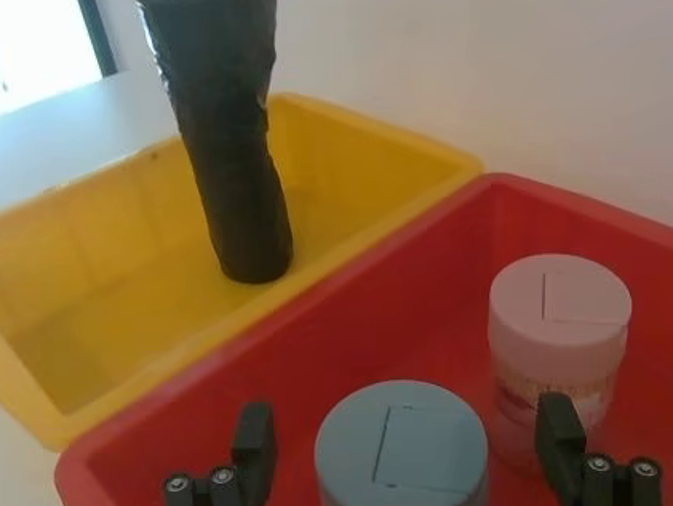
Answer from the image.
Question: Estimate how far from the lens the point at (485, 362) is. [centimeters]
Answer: 30.6 centimeters.

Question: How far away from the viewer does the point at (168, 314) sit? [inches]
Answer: 14.3 inches.

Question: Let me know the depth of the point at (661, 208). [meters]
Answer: 0.335 meters.

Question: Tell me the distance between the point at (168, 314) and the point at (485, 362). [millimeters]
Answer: 179 millimeters.

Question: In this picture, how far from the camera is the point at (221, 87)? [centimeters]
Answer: 30.3 centimeters.

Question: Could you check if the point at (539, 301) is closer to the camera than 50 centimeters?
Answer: Yes.

